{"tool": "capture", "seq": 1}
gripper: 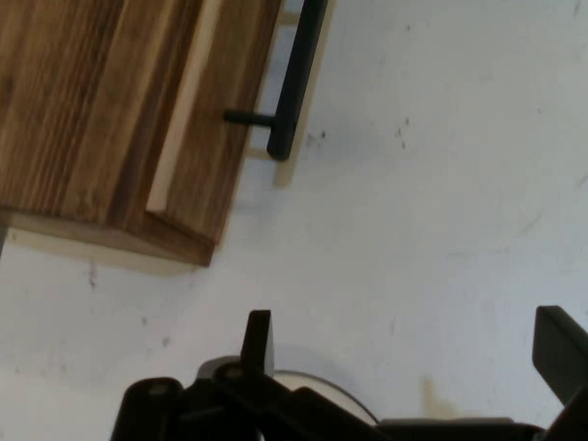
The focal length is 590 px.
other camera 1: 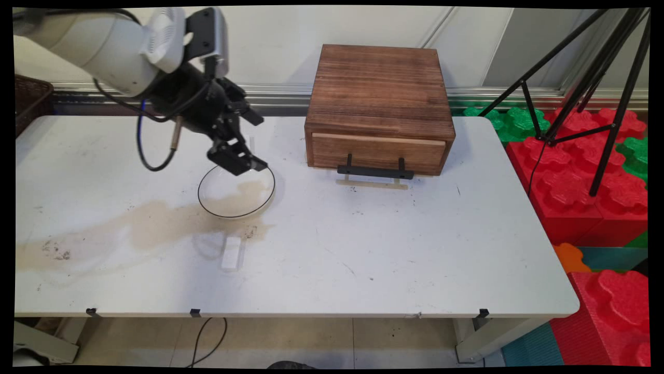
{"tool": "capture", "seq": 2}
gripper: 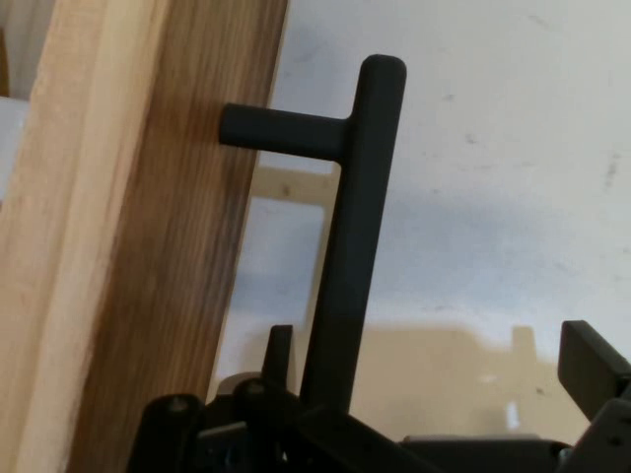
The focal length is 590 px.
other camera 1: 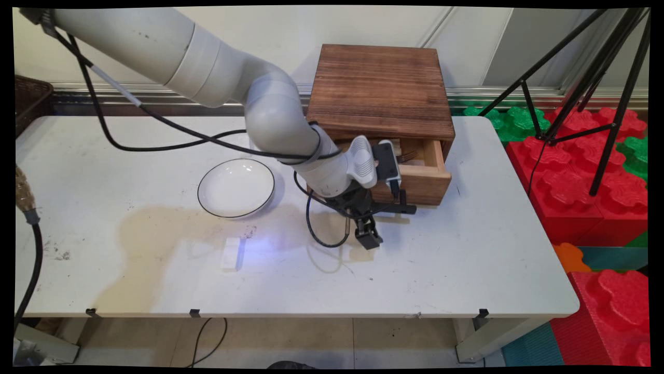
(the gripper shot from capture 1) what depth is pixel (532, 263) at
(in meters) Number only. 0.435
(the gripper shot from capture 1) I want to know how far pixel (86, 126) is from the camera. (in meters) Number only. 0.397
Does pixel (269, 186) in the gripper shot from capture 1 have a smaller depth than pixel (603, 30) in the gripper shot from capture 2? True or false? false
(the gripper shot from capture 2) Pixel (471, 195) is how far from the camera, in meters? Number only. 0.247
